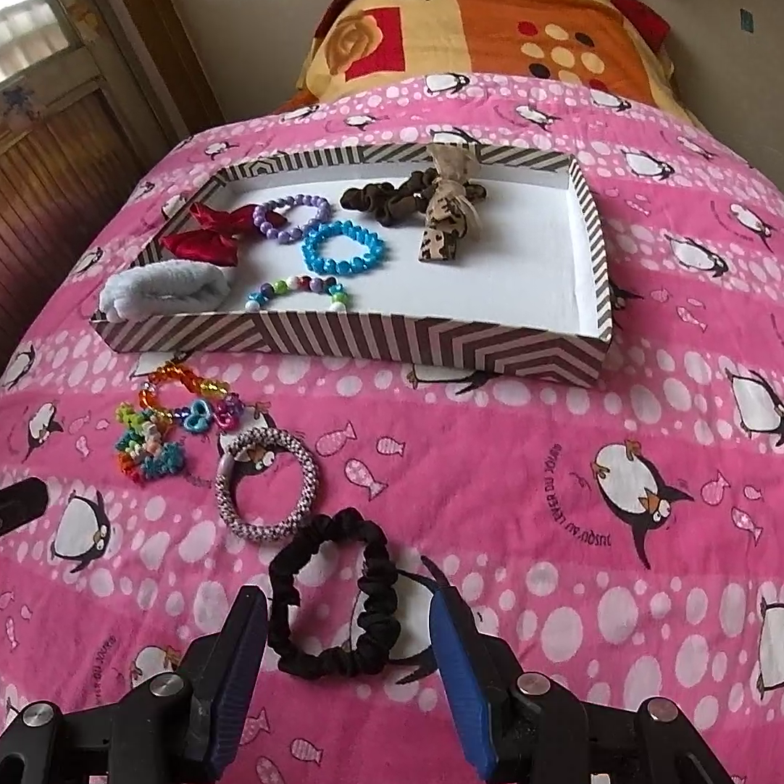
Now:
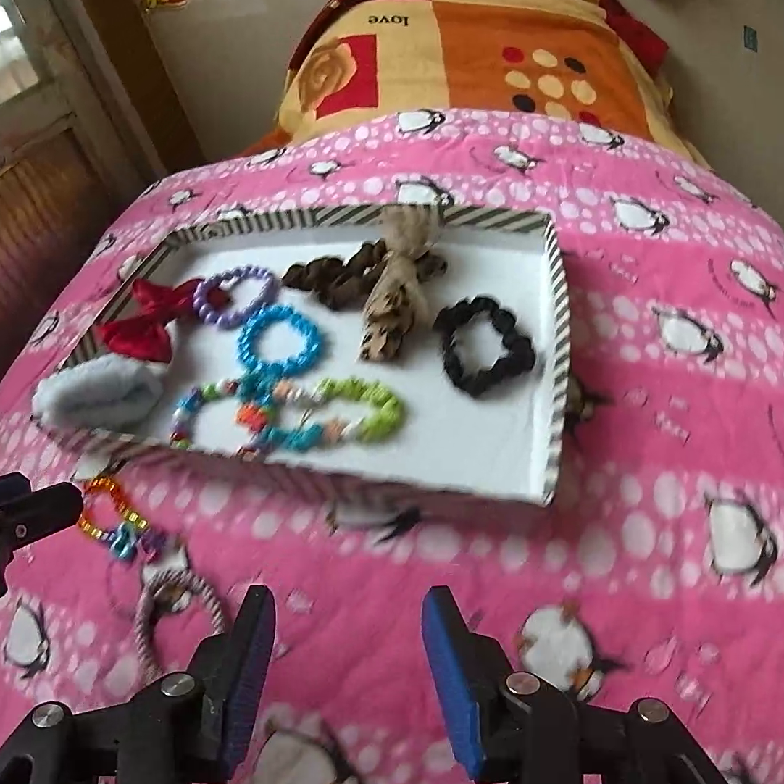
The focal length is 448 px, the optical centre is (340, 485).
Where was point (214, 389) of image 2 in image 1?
[284, 284]
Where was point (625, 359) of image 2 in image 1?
[647, 268]
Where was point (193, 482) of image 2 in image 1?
[268, 360]
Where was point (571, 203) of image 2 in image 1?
[587, 153]
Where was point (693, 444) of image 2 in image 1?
[711, 333]
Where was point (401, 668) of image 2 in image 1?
[493, 497]
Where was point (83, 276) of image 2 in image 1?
[124, 216]
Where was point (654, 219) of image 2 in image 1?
[661, 168]
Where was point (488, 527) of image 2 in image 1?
[551, 381]
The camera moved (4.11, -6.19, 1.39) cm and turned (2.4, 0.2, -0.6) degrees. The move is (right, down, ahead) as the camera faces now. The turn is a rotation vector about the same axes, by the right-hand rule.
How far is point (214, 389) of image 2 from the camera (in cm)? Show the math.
In image 1: (284, 284)
Lens distortion: too large to triangulate
Depth ≈ 26.3 cm
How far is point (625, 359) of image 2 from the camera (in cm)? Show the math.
In image 1: (647, 268)
Lens distortion: too large to triangulate
Depth ≈ 21.8 cm
